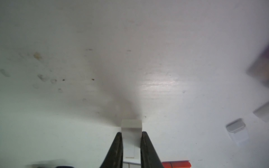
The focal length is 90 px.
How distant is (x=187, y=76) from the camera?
0.248 feet

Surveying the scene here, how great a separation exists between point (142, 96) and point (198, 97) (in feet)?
0.175

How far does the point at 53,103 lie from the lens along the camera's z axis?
8.0cm

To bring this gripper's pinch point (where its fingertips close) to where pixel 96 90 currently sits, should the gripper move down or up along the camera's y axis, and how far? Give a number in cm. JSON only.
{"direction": "up", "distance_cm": 4.5}

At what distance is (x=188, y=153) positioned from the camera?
15.7cm

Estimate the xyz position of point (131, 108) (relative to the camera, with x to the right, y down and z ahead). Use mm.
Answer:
(-2, 23, 91)

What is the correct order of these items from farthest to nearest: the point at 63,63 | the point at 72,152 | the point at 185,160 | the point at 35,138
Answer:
the point at 185,160
the point at 72,152
the point at 35,138
the point at 63,63

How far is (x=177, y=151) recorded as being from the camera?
5.84 inches

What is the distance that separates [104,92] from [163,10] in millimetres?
67

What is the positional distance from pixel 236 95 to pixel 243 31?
2.41 inches

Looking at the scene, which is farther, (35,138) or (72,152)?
(72,152)

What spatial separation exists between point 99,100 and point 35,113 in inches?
2.30

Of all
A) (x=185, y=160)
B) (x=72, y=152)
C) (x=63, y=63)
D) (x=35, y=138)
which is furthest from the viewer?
(x=185, y=160)

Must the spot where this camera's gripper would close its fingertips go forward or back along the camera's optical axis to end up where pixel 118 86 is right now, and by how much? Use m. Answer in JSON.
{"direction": "back", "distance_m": 0.019}

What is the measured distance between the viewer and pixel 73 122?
9.4 centimetres

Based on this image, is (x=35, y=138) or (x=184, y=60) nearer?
(x=184, y=60)

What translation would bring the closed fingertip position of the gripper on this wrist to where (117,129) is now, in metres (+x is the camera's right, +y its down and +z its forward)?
(-0.018, -0.001, 0.011)

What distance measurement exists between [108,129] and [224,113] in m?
0.131

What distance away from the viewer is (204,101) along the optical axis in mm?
93

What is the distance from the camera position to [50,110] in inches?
3.28

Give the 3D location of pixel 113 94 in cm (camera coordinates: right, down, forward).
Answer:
(-1.7, 0.9, 8.0)

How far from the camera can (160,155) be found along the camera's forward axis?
0.152m

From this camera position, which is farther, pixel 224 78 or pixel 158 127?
pixel 158 127

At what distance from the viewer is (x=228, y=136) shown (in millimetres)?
137

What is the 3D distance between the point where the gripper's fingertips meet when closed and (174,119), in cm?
4.7

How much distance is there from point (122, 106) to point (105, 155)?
3.70 inches

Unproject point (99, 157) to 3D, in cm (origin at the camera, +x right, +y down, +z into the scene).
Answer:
(-4.9, 10.0, 13.5)
